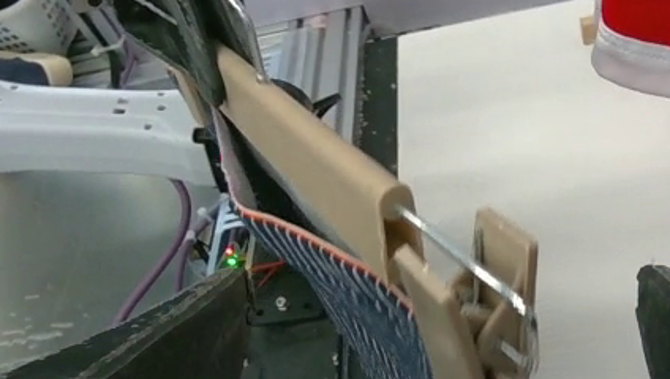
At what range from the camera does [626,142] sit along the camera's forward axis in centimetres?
55.5

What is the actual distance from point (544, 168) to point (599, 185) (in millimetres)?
51

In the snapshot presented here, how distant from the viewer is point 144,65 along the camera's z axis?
849mm

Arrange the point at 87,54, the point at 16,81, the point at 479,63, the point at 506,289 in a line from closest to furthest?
the point at 506,289 < the point at 479,63 < the point at 16,81 < the point at 87,54

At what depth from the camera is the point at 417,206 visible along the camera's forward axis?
23.28 inches

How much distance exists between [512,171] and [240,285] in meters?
0.467

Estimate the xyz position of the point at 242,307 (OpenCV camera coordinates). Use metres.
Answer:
(-0.019, 0.025, 0.148)

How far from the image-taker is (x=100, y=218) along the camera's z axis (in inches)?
27.99

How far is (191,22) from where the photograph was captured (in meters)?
0.277

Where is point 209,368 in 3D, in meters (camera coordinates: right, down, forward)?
(-0.022, 0.032, 0.127)

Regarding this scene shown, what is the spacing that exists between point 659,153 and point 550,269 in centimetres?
14.3

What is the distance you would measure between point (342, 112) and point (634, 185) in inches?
11.66

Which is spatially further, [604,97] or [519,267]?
[604,97]

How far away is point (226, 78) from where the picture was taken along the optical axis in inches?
10.79

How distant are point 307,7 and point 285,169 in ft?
2.051

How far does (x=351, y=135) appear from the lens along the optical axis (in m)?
0.669

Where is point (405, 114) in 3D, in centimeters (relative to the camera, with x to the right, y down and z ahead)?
(7.1, -7.4, 66.9)

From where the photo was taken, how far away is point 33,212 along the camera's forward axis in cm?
75.1

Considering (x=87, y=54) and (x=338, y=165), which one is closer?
(x=338, y=165)

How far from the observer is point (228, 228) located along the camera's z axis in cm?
64.8

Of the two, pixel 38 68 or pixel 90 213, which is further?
pixel 38 68

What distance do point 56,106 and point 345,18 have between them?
365 millimetres

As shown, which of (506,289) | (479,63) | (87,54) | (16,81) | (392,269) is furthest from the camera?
(87,54)
